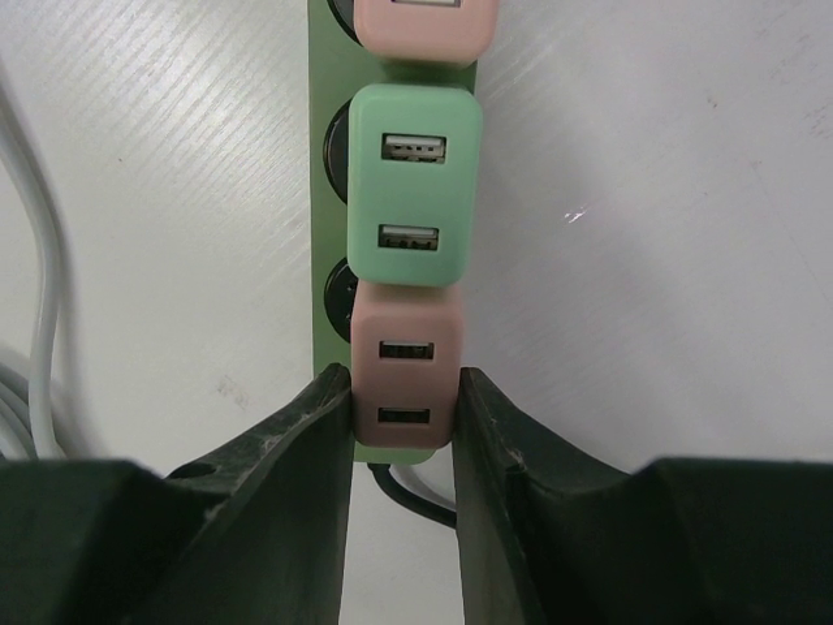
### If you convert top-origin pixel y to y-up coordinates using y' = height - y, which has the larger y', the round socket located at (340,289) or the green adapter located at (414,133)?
The green adapter.

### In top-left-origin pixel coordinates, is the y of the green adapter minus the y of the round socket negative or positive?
Negative.

